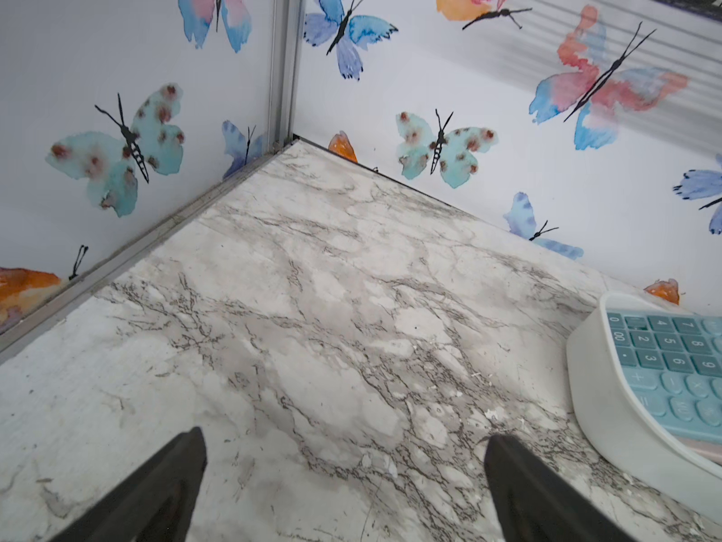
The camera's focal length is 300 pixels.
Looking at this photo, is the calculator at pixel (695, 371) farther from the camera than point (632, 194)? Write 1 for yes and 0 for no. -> 0
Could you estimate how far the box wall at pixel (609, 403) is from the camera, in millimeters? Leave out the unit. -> 252
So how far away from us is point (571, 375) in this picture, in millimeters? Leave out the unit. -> 307
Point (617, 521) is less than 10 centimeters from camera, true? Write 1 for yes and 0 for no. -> 0
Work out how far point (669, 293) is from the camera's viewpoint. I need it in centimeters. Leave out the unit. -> 49.4
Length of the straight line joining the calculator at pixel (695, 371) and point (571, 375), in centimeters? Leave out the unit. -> 8.2
